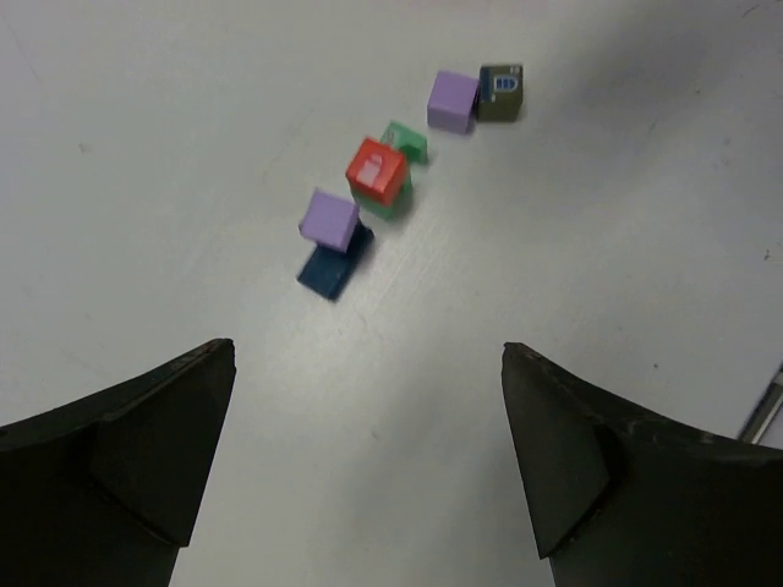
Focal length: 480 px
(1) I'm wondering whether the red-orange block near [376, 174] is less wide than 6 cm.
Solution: yep
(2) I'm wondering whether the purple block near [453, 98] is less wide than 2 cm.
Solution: nope
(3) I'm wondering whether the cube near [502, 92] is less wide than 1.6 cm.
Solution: nope
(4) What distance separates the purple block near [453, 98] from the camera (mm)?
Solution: 336 mm
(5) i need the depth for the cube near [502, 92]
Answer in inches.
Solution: 13.1 in
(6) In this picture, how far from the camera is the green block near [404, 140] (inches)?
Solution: 13.2 in
